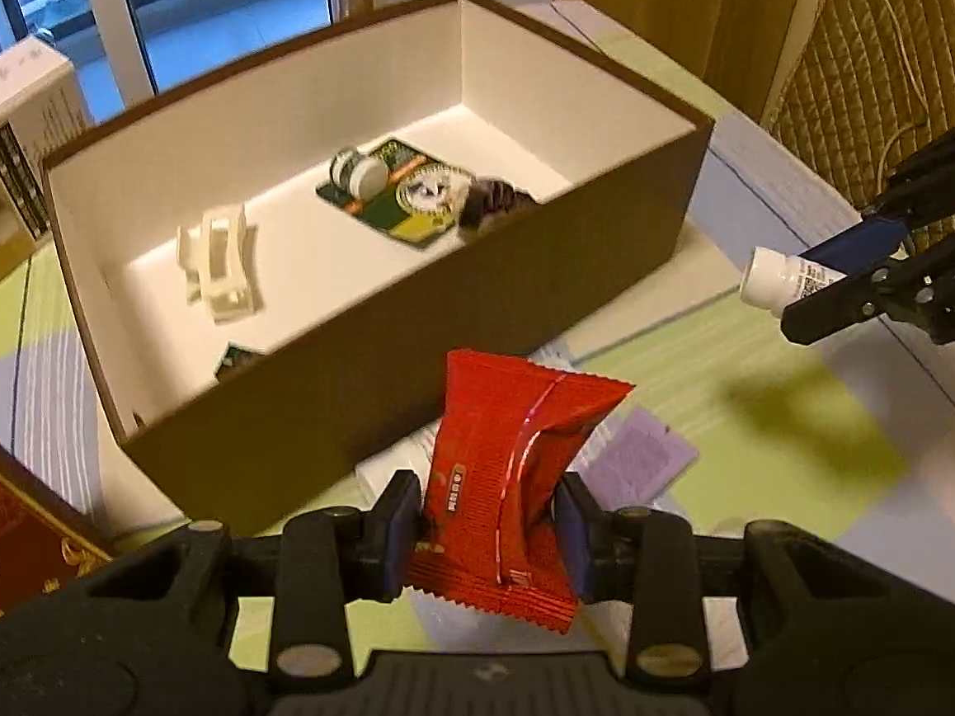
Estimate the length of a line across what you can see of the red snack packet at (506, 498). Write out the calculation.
Real size ~ 5.8 cm
Endpoints: (478, 609), (541, 366)
Apparent size = sqrt((541 - 478)**2 + (609 - 366)**2) = 251 px
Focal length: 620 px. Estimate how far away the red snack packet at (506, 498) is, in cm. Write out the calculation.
Distance from the camera = focal length * real size / apparent size = 620 * 5.8 / 251 = 14.3 cm
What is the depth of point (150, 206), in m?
0.40
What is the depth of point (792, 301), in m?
0.23
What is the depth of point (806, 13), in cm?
88.9
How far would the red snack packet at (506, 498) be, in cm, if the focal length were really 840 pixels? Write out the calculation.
Distance from the camera = focal length * real size / apparent size = 840 * 5.8 / 251 = 19.4 cm
